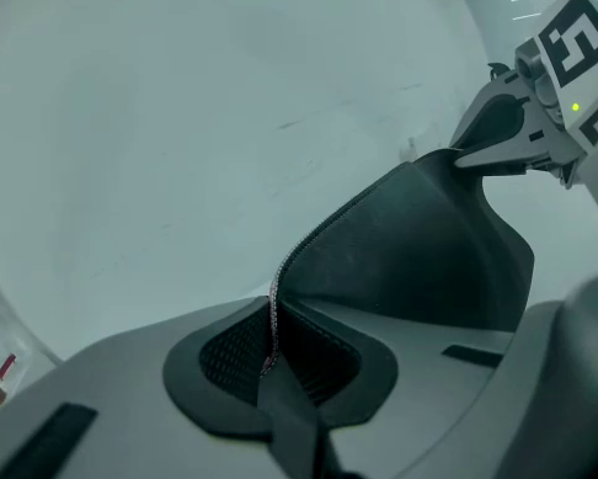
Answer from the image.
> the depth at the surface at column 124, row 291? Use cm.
38
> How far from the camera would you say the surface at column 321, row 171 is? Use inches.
22
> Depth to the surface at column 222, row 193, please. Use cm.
44
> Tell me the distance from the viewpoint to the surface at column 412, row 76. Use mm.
705
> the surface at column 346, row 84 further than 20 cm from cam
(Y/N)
Y
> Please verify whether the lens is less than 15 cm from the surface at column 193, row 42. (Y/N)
N
